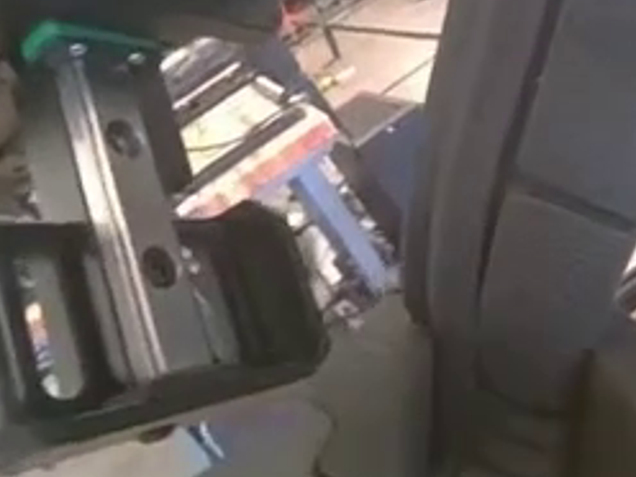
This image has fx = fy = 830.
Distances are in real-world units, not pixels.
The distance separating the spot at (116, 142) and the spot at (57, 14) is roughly 2 cm.
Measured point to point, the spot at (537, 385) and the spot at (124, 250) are 7 cm apart.
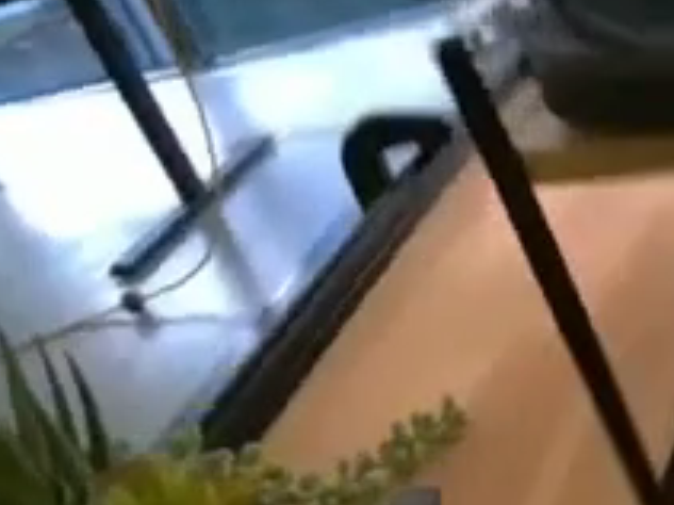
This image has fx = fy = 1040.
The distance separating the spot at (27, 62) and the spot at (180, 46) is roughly 107 cm.
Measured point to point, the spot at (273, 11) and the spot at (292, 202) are 113 cm apart.
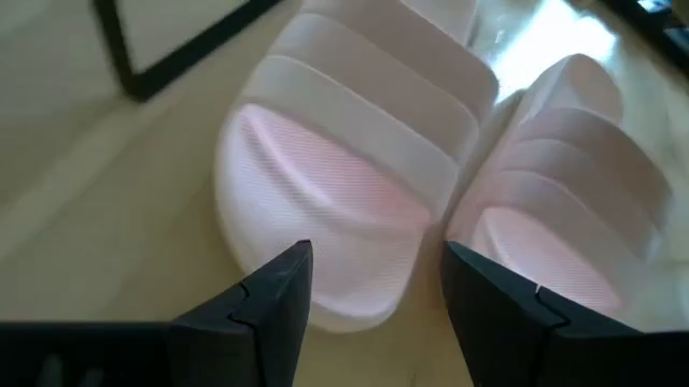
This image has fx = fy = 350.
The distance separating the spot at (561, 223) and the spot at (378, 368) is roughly 10 cm.
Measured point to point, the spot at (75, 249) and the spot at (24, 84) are 7 cm apart.
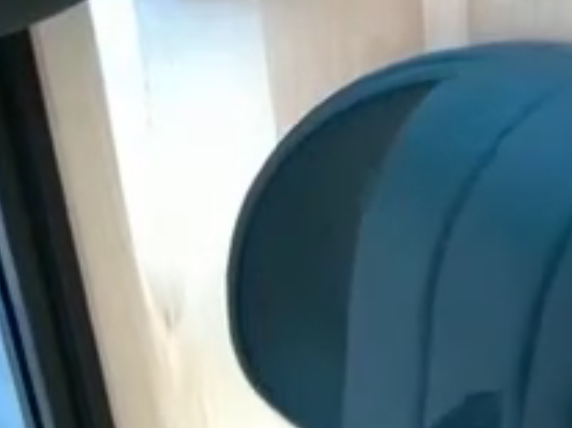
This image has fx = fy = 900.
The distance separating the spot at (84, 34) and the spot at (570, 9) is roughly 14 cm.
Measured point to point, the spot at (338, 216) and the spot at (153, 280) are 10 cm apart.
